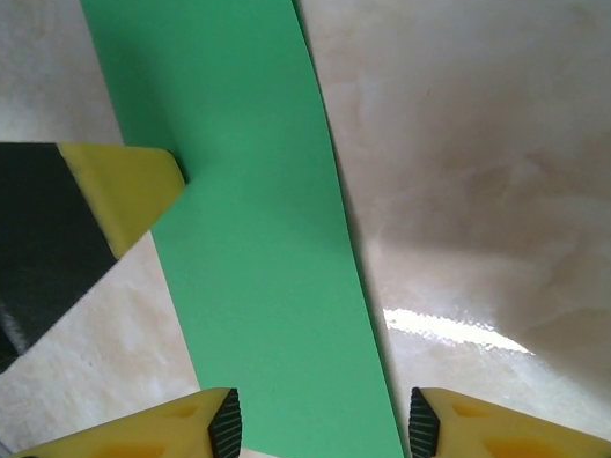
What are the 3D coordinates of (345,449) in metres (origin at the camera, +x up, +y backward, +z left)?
(-0.072, -0.147, -0.013)

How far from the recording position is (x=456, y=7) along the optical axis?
90 millimetres

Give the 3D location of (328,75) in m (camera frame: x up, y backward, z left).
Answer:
(0.038, -0.113, -0.006)

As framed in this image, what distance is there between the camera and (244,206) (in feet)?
0.477

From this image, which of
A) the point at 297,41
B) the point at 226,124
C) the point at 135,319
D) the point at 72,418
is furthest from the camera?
the point at 72,418

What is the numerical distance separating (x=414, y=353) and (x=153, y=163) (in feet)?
0.325

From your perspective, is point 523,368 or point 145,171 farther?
point 145,171

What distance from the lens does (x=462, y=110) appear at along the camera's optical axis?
0.310 feet

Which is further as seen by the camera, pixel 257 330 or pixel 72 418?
pixel 72 418

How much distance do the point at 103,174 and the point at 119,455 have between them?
8.2 cm

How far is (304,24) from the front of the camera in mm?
113

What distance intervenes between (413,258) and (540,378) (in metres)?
0.039

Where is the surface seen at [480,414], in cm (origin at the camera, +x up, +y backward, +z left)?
(-3.1, -7.4, -2.9)

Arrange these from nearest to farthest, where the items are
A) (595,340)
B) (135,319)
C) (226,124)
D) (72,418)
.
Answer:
(595,340) < (226,124) < (135,319) < (72,418)

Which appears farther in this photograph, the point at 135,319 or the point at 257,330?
the point at 135,319

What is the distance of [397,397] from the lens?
0.128 metres

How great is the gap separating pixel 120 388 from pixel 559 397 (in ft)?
0.741

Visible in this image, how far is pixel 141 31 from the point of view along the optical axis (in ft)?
0.505

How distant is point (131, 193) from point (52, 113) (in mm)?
106

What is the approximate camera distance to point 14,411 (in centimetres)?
42.6

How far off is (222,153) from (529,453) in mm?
114

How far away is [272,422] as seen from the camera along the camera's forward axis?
16.8 cm

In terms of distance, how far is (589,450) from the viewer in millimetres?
63
